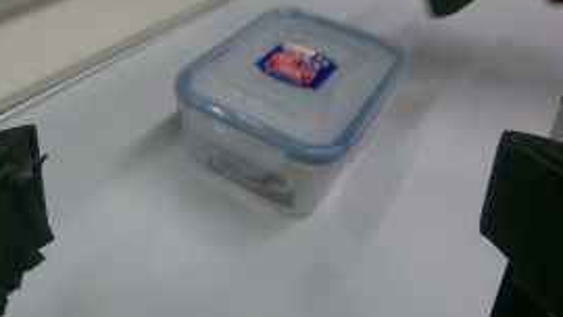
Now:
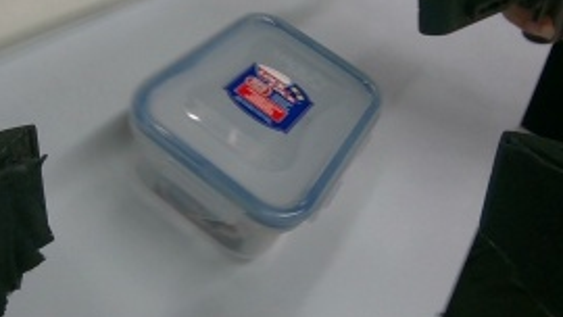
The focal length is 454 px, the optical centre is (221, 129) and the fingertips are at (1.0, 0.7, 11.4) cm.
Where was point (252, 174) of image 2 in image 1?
[290, 123]
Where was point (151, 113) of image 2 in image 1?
[193, 90]
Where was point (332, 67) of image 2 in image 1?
[353, 39]
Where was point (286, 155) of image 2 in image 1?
[320, 106]
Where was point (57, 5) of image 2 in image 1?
[105, 39]
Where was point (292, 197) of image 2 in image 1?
[330, 135]
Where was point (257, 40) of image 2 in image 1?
[280, 27]
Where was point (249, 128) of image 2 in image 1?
[281, 90]
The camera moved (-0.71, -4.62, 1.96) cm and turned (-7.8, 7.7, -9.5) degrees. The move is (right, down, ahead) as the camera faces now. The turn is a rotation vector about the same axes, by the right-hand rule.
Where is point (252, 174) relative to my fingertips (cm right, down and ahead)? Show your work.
Same point in image 1: (290, 123)
Lens distortion: small
With the camera's turn undone = (290, 123) rotated by (7.8, -7.7, 9.5) degrees = (234, 68)
Parallax in y = 68 - 174 = -106 px
Pixels from centre = 68 - 129 = -61 px
Depth = (focal length * move down - pixels from centre * move ahead) / parallax = (454 * (-4.62) - (-61) * 1.96) / (-106) = (-2097.48 - (-119.56)) / (-106) = -1977.92 / (-106) = 18.7 cm
Right of the camera = (x - centre x) * depth / focal length = (252 - 221) * 18.7 / 454 = 1.3 cm
Down from the camera = (y - centre y) * depth / focal length = (174 - 129) * 18.7 / 454 = 1.9 cm
Offset = (right, down, depth) - fingertips = (1.3, 1.9, 18.7) - (1.0, 0.7, 11.4) = (0.3, 1.2, 7.3) cm
Between the fingers? no
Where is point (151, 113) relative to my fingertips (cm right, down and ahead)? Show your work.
Same point in image 1: (193, 90)
Lens distortion: small
With the camera's turn undone = (193, 90) rotated by (7.8, -7.7, 9.5) degrees = (142, 16)
Parallax in y = 16 - 113 = -97 px
Pixels from centre = 16 - 129 = -113 px
Depth = (focal length * move down - pixels from centre * move ahead) / parallax = (454 * (-4.62) - (-113) * 1.96) / (-97) = (-2097.48 - (-221.48)) / (-97) = -1876 / (-97) = 19.3 cm
Right of the camera = (x - centre x) * depth / focal length = (151 - 221) * 19.3 / 454 = -3.0 cm
Down from the camera = (y - centre y) * depth / focal length = (113 - 129) * 19.3 / 454 = -0.7 cm
Offset = (right, down, depth) - fingertips = (-3.0, -0.7, 19.3) - (1.0, 0.7, 11.4) = (-4.0, -1.4, 7.9) cm
Between the fingers? no
